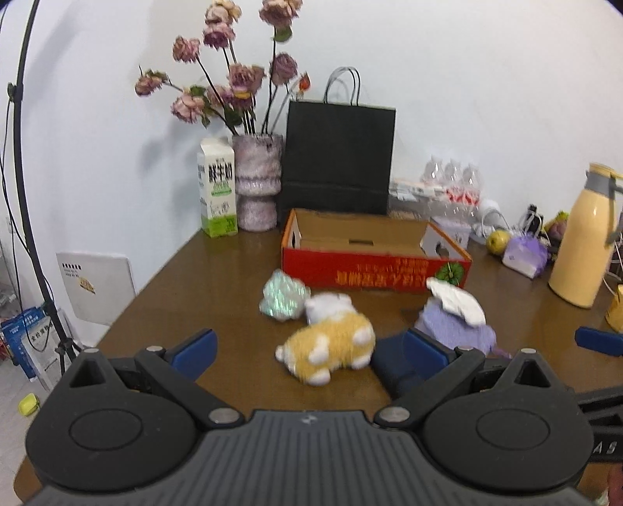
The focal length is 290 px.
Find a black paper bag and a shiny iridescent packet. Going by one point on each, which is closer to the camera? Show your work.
Black paper bag: at (337, 156), depth ≈ 64.8 cm
Shiny iridescent packet: at (282, 298), depth ≈ 37.3 cm
Comparison: 37.3 < 64.8
Closer to the camera: shiny iridescent packet
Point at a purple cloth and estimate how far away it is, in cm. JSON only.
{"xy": [456, 327], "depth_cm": 31.4}
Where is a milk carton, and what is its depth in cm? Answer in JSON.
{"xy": [217, 187], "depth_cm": 63.0}
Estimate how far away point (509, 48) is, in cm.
56.3
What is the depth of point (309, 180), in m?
0.674
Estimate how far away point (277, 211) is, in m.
0.741
